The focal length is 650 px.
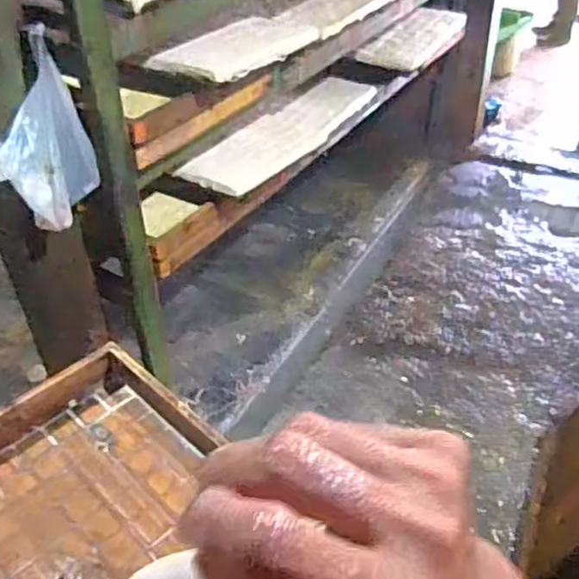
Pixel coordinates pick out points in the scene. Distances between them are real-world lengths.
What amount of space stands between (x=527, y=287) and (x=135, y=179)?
1.63 meters

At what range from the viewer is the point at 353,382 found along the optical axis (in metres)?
2.14

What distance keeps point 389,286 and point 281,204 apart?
603mm

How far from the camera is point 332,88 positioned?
244.4cm

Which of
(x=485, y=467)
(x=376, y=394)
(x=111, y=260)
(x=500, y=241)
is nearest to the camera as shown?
(x=111, y=260)

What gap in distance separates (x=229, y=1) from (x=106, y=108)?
1.794ft

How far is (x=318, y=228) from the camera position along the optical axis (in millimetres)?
2866

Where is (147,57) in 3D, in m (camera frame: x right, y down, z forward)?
(-0.334, -0.548, 1.533)

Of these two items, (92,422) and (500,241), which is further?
(500,241)

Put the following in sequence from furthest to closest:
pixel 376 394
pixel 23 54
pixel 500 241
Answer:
pixel 500 241 > pixel 376 394 > pixel 23 54

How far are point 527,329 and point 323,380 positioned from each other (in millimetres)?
778

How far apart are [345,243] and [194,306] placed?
2.550 feet

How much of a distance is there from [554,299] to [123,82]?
67.97 inches

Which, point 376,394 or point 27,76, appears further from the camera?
point 376,394

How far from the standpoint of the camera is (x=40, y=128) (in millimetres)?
1369

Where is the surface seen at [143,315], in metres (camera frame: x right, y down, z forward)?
(-0.394, 0.071, 1.771)

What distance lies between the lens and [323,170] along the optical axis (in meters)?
2.83

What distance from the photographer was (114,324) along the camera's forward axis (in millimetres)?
1784

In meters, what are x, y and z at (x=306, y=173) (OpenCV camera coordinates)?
(0.074, -0.496, 2.793)

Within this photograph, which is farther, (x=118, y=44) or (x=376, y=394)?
(x=376, y=394)

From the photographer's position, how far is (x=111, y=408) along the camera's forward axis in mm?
1130

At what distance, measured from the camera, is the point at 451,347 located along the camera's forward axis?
2.27 m

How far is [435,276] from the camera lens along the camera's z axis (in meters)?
2.62
